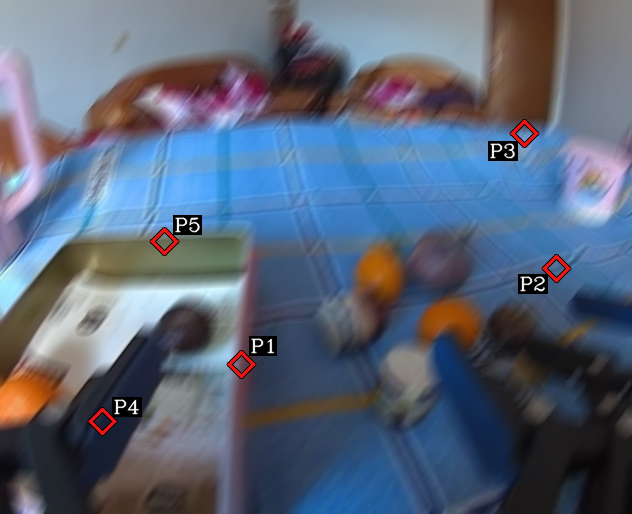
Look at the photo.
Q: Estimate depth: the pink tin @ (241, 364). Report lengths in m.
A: Roughly 0.156 m.
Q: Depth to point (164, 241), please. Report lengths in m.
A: Depth: 0.245 m.
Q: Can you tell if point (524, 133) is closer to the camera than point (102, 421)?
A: nope
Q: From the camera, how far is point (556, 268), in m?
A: It's roughly 0.283 m from the lens.
